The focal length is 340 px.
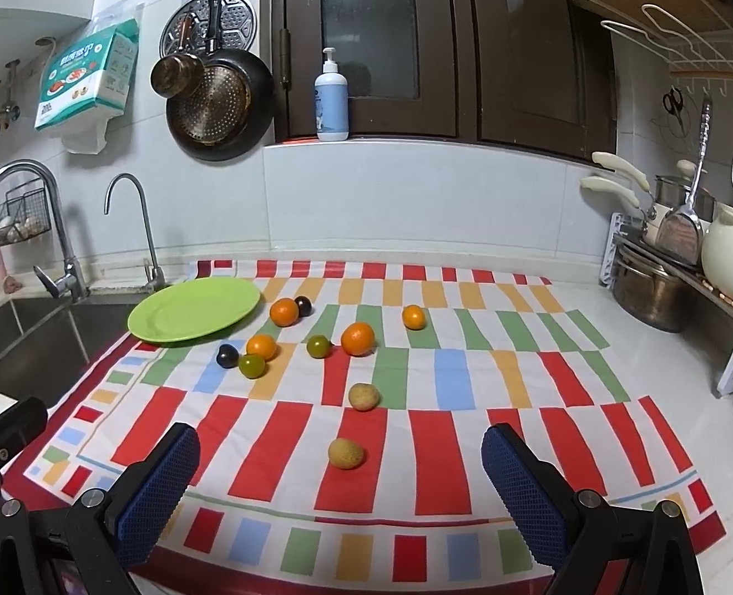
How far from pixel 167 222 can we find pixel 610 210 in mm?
964

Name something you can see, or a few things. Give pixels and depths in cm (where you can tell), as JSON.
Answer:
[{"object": "largest", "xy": [357, 339], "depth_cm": 38.9}, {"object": "countertop", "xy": [670, 386]}, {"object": "cloth", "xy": [448, 441], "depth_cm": 28.0}, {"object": "green fruit", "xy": [252, 366], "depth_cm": 35.3}, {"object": "dark plum", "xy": [303, 305], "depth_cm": 48.6}]

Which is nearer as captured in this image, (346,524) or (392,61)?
(346,524)

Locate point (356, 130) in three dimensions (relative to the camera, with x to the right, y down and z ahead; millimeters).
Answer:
(-15, -334, 626)

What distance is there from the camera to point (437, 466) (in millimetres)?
255

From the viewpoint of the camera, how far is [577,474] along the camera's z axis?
9.12 inches

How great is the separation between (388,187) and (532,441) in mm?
487

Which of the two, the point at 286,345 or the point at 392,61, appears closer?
the point at 286,345

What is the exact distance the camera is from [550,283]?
2.007 ft

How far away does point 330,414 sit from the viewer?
31.3 centimetres

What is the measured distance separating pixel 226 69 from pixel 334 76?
19.3 cm

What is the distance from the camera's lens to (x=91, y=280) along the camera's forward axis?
0.68 m

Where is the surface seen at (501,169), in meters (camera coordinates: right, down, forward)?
(0.258, -0.244, 0.582)

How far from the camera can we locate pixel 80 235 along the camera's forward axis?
646 millimetres

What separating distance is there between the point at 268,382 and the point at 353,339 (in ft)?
0.35

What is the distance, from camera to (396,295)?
0.56 meters

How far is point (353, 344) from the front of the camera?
0.39m
